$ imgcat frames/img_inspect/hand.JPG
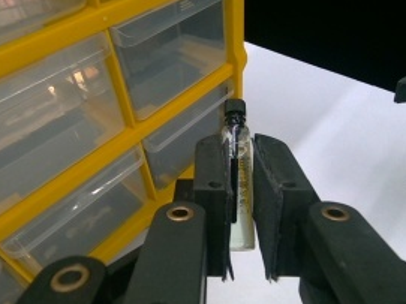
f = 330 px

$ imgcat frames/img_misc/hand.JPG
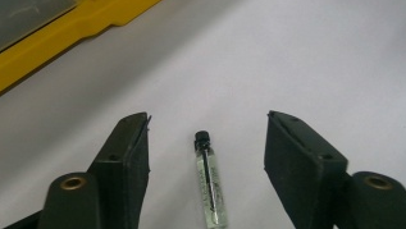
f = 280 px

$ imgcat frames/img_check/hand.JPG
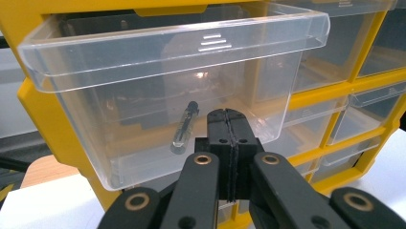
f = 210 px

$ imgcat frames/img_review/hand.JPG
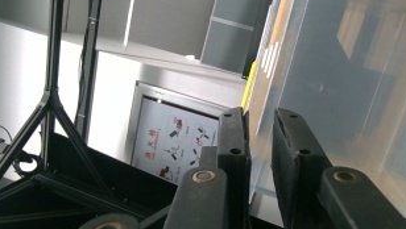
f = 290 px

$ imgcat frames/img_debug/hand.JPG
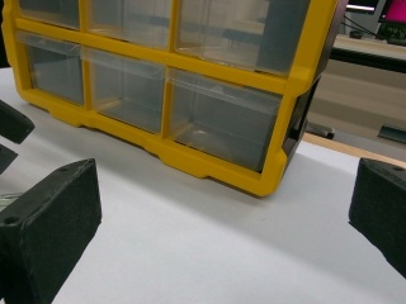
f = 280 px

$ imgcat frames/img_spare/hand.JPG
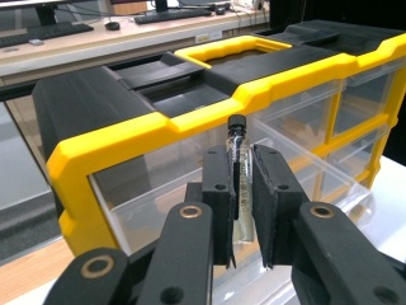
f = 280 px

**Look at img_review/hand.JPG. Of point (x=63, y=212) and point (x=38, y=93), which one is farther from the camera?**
point (x=38, y=93)

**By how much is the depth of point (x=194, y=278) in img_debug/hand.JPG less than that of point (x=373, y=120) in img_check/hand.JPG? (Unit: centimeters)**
9.7

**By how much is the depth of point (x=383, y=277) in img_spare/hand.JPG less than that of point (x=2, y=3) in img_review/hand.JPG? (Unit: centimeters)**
176.3

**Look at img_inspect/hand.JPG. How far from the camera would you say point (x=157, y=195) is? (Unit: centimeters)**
32.7

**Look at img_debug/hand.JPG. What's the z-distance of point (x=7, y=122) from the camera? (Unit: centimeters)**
21.8

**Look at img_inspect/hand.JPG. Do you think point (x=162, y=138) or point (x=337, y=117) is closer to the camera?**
point (x=162, y=138)

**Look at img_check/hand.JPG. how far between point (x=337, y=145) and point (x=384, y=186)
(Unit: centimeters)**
17.6

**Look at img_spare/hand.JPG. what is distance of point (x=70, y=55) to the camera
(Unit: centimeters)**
118.3

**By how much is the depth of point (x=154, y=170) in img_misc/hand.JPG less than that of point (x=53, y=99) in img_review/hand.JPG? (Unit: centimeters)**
124.7

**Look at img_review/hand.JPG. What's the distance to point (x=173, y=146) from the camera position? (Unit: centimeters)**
154.8

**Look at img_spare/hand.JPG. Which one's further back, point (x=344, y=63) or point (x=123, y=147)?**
point (x=344, y=63)

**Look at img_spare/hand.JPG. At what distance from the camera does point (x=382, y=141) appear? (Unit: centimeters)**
37.8

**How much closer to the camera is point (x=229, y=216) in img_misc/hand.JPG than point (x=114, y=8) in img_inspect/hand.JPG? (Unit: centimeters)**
5.5

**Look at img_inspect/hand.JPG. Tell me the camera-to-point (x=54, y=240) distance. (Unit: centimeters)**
25.5

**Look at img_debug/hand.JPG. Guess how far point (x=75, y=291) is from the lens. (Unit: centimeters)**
16.7

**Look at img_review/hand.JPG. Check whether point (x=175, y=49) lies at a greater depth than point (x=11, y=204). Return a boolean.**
true

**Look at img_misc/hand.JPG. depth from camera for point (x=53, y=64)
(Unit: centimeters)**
18.6

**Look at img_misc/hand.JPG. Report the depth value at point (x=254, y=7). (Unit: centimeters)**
22.6

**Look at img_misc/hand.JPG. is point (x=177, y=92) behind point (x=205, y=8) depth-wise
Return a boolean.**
false

